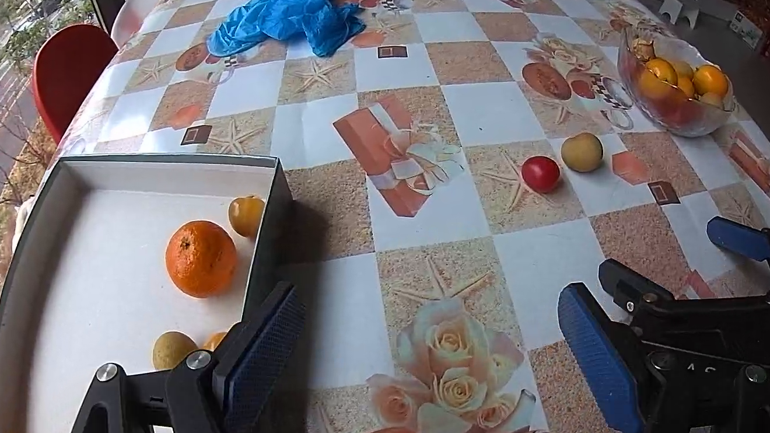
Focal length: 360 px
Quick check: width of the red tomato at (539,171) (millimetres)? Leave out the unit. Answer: 23
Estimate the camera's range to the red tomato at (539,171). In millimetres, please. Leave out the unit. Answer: 204
